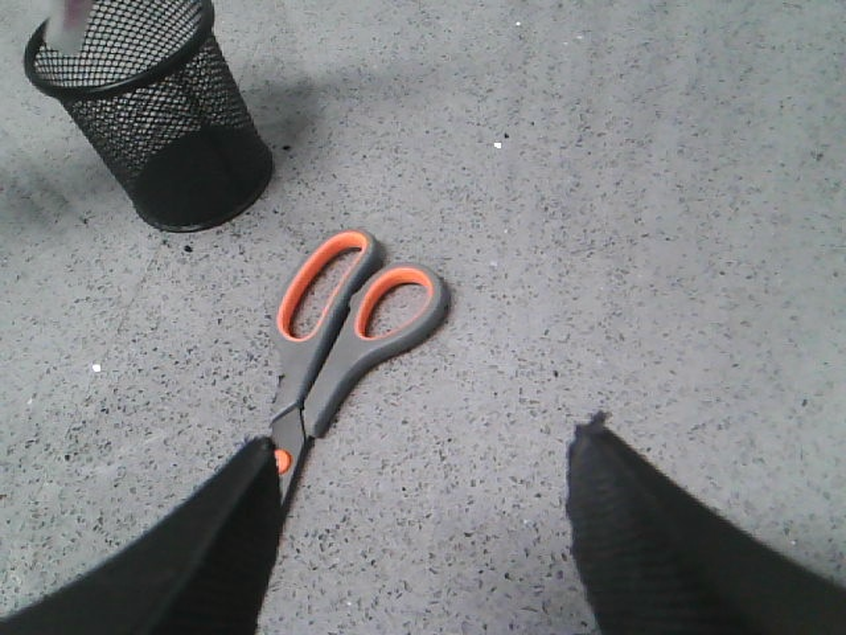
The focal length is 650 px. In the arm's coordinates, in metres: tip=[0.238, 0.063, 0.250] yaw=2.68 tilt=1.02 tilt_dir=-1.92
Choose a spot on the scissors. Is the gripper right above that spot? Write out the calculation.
Scissors: pixel (327, 360)
Spot straight below the gripper: (506, 628)
Gap right in the picture: about -0.067 m
Gap up in the picture: about 0.107 m
Picture right, in the arm's axes = (cos(yaw), sin(yaw)) = (cos(2.68), sin(2.68)) = (-0.895, 0.445)
Picture up, in the arm's axes = (-sin(yaw), cos(yaw)) = (-0.445, -0.895)
Move = gap right * picture right + gap up * picture up = -0.067 * (-0.895, 0.445) + 0.107 * (-0.445, -0.895) = (0.012, -0.126) m
Target = tip + move = (0.238, 0.063) + (0.012, -0.126) = (0.250, -0.063) m
Length of the move = sqrt(0.012^2 + (-0.126)^2) = 0.127 m
Lined up (within 0.02 m)? 0.127 >= 0.02, so no
